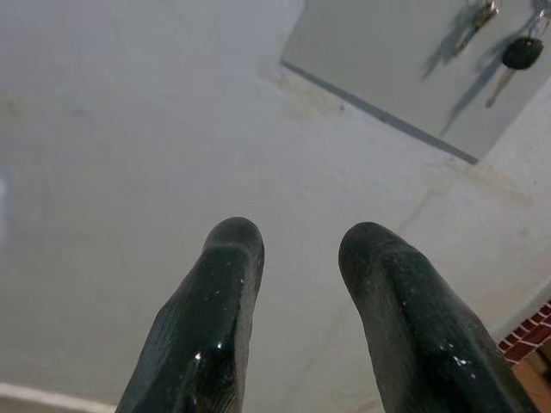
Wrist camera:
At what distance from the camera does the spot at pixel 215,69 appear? It's 396 mm away.
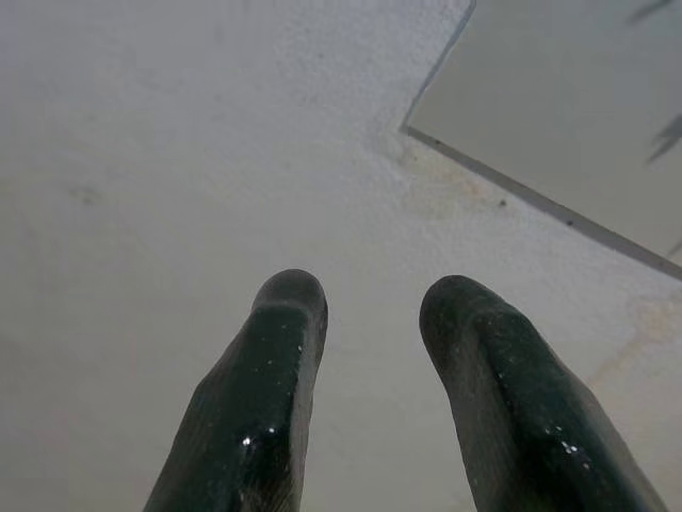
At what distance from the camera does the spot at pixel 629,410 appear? It's 407 mm away.
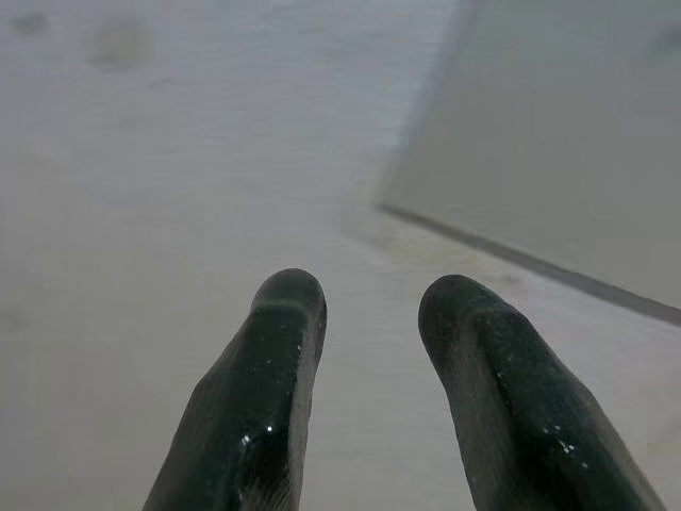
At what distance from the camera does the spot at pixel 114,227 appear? It's 247 mm away.
